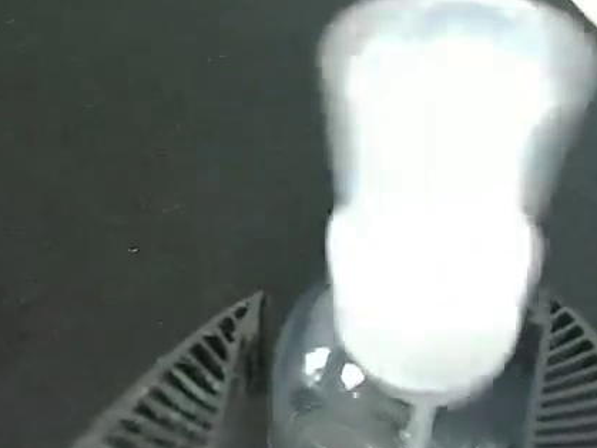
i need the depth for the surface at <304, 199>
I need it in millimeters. about 213mm
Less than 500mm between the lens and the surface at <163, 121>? yes
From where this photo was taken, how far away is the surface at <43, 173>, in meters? about 0.205m
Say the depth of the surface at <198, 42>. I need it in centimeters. about 23.8cm
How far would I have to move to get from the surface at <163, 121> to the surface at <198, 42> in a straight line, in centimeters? about 3.8cm
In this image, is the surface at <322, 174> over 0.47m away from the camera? no
